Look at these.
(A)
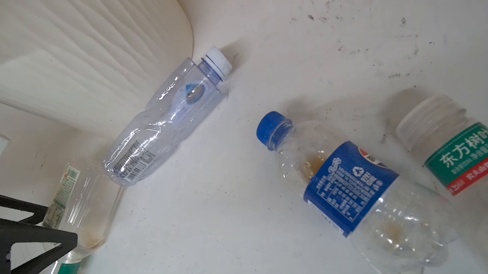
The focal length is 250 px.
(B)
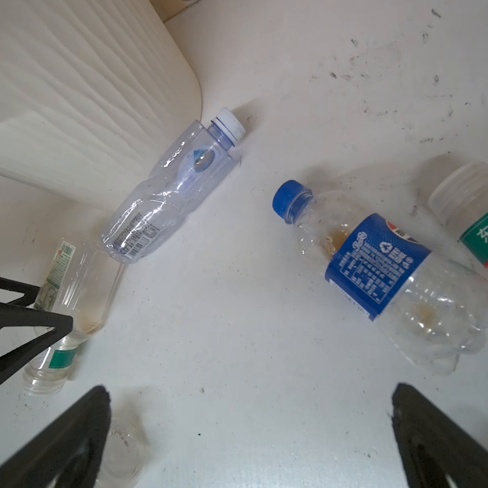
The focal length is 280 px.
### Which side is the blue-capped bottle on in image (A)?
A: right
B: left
A

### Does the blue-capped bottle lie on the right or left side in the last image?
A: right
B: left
A

